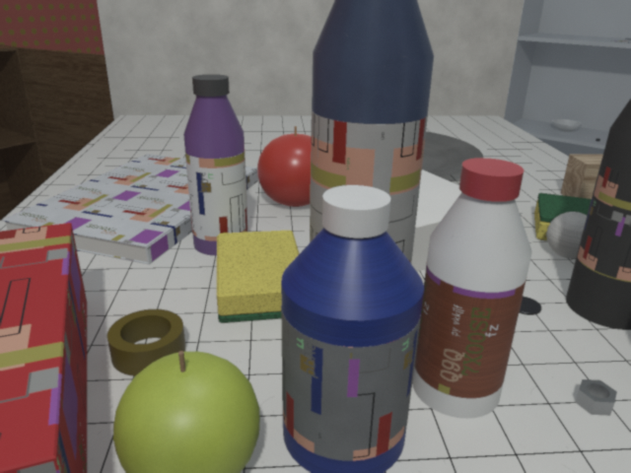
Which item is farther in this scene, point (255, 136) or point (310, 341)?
point (255, 136)

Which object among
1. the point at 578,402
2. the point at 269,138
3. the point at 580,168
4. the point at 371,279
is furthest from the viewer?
the point at 269,138

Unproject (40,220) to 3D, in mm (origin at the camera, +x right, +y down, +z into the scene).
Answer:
(-260, -15, 500)

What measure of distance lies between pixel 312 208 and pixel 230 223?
0.415 ft

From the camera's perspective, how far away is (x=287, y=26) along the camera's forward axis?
93.0 cm

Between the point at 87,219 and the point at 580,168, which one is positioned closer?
the point at 87,219

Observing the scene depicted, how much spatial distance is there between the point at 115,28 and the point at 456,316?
2.813 feet

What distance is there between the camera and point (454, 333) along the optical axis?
0.283 metres

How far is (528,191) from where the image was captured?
2.124ft

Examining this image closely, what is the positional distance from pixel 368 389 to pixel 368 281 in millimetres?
52

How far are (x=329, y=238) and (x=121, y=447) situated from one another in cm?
12.9

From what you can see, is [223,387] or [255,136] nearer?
[223,387]

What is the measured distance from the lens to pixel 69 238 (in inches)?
13.81

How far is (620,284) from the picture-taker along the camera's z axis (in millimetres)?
373

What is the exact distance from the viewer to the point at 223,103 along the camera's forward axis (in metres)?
0.437

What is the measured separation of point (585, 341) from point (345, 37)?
0.871 feet

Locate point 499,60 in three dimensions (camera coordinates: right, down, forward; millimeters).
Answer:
(343, -328, 984)

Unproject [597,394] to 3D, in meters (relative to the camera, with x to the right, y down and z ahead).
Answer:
(0.171, 0.096, 0.320)

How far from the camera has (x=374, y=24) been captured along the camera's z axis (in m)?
0.297

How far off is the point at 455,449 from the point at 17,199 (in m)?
2.042

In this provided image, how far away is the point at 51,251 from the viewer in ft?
1.093

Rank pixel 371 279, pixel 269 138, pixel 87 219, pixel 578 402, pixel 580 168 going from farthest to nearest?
pixel 269 138 > pixel 580 168 > pixel 87 219 > pixel 578 402 > pixel 371 279

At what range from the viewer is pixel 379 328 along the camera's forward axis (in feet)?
0.740
